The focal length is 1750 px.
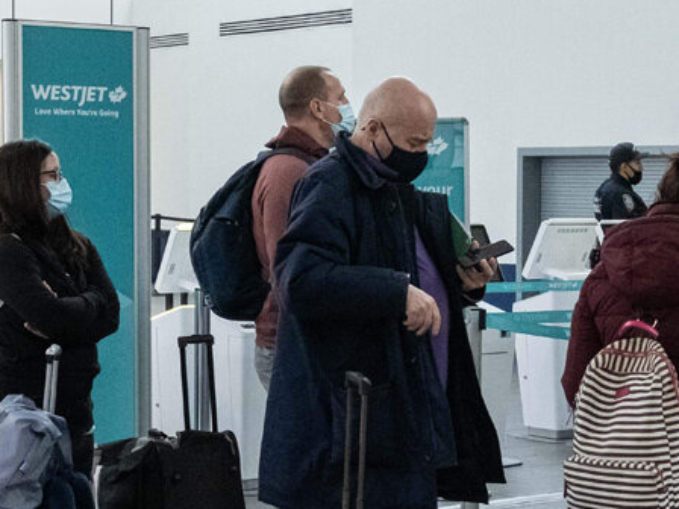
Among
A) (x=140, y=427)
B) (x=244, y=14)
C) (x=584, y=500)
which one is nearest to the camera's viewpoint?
(x=584, y=500)

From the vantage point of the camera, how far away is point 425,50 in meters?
16.3

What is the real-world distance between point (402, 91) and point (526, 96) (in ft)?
36.9

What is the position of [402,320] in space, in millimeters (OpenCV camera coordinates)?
(143, 150, 3979)

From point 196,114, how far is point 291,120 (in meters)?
16.9

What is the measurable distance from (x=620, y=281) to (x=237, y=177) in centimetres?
151

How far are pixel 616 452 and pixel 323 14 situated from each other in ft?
52.2

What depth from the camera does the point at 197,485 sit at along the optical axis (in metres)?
4.78

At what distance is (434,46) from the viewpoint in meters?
16.2

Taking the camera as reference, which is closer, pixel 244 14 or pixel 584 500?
pixel 584 500

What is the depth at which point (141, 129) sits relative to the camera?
7.46 meters

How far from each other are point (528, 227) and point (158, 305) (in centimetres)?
335

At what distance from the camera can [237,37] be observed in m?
20.7

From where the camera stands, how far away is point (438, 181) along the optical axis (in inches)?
420

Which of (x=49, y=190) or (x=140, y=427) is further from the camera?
(x=140, y=427)

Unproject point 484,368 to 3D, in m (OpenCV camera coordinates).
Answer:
(0.77, 0.60, 9.23)

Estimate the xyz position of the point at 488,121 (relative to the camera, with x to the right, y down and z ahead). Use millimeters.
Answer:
(1323, -1171, 15580)

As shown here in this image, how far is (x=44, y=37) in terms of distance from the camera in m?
7.31

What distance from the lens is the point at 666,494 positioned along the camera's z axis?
3.38 m

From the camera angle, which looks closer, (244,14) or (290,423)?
(290,423)

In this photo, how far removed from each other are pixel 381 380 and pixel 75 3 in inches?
784

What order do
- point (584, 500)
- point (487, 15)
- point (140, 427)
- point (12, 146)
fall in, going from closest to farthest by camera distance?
point (584, 500) < point (12, 146) < point (140, 427) < point (487, 15)

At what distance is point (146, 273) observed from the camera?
7200 mm
